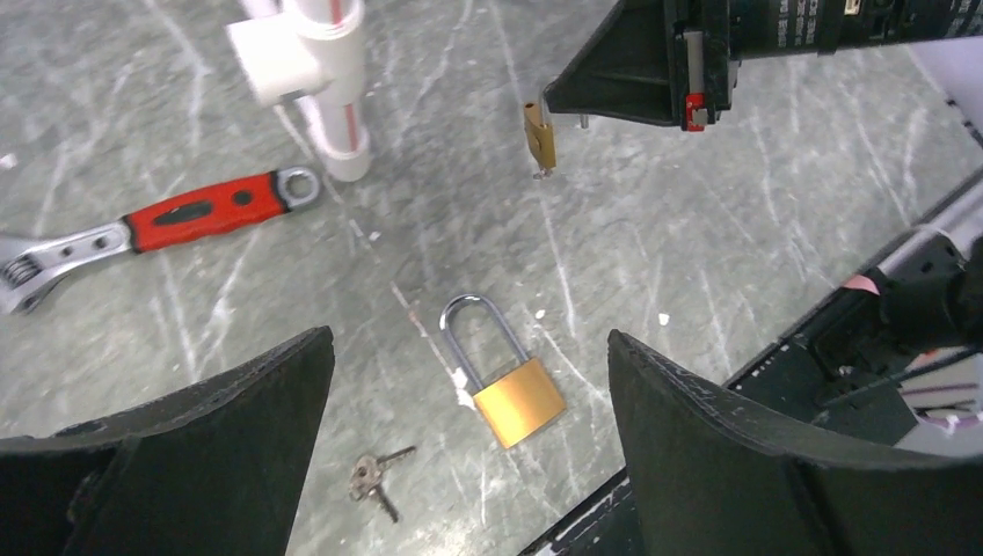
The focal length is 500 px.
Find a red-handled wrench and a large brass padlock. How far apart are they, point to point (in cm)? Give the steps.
Red-handled wrench: pixel (197, 214), depth ≈ 35.1 cm
Large brass padlock: pixel (516, 396), depth ≈ 36.4 cm
Gap across the image ≈ 26.1 cm
Depth gap = 36.4 - 35.1 = 1.3 cm
Total distance = sqrt(gap across the image^2 + depth gap^2) = sqrt(26.1^2 + 1.3^2) = 26.1 cm
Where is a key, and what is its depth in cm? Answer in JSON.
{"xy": [373, 477], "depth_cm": 34.7}
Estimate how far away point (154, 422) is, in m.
0.08
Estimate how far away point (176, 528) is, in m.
0.07
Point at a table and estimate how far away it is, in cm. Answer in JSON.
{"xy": [464, 209], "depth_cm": 40.4}
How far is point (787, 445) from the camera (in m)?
0.07
